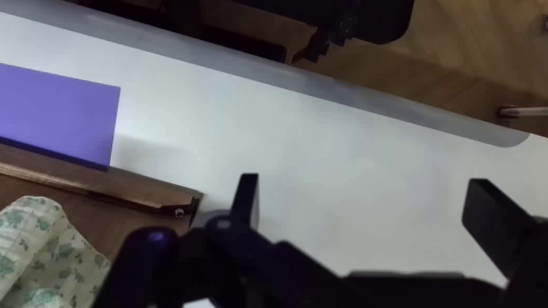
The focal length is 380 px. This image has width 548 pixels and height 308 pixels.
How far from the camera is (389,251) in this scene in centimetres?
58.8

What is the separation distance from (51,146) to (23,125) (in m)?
0.04

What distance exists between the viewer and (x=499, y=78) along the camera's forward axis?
54.24 inches

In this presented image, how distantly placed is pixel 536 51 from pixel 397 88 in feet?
1.91

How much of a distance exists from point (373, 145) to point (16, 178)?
1.503 ft

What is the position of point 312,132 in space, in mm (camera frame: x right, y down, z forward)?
(56, -30, 547)

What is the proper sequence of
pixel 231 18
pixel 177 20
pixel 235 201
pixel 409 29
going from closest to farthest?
pixel 235 201
pixel 177 20
pixel 231 18
pixel 409 29

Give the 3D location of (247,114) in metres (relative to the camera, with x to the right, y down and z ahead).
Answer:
(-0.036, -0.055, 0.529)

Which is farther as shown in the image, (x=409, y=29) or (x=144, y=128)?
(x=409, y=29)

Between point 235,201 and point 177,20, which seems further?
point 177,20

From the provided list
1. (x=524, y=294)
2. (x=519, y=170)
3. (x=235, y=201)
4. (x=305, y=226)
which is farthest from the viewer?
(x=519, y=170)

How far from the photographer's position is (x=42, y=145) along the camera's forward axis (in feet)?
1.61

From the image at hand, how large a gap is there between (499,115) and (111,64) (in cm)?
138.0

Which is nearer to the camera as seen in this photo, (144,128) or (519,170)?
(144,128)

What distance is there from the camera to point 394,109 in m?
0.57

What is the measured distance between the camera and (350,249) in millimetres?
577

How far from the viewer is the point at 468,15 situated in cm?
134.4

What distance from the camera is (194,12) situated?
3.017 feet

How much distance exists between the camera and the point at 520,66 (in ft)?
4.55

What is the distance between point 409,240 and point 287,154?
240 mm

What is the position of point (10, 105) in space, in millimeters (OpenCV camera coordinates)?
(-320, -59, 482)

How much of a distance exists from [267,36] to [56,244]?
1016 mm

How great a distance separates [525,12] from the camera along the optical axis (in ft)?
4.52
